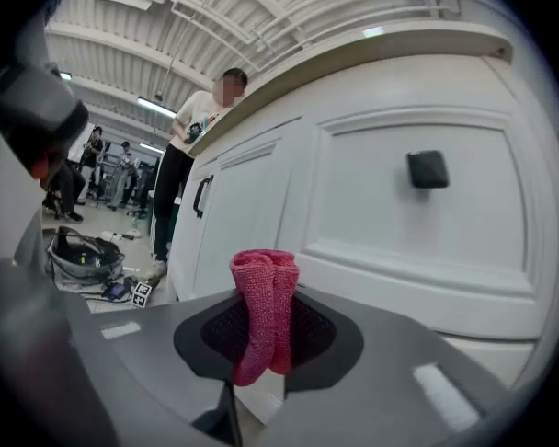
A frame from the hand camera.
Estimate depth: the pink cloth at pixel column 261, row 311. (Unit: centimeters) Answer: 7.9 centimeters
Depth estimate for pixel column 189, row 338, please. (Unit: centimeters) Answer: 4.0 centimeters
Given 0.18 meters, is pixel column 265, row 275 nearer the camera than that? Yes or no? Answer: yes
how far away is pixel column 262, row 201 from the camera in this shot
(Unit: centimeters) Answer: 20.1 centimeters
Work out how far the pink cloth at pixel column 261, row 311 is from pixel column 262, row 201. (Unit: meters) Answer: 0.151 meters
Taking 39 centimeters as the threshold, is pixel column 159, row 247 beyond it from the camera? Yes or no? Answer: yes
